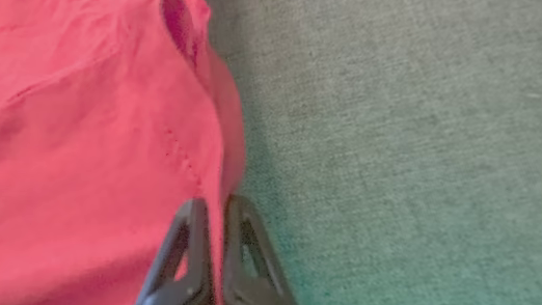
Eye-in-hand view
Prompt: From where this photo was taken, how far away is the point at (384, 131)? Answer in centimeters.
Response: 13.7 centimetres

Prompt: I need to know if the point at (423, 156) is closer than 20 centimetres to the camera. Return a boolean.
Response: True

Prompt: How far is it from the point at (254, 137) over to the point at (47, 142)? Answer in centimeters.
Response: 5.9 centimetres

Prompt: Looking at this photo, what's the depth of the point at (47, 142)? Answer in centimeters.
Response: 13.8 centimetres

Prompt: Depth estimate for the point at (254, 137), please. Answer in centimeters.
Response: 14.4 centimetres

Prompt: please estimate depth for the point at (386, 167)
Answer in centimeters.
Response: 13.3 centimetres

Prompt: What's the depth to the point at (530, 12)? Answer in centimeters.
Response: 14.2 centimetres

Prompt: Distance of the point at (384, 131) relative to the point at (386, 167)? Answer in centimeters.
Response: 1.0 centimetres

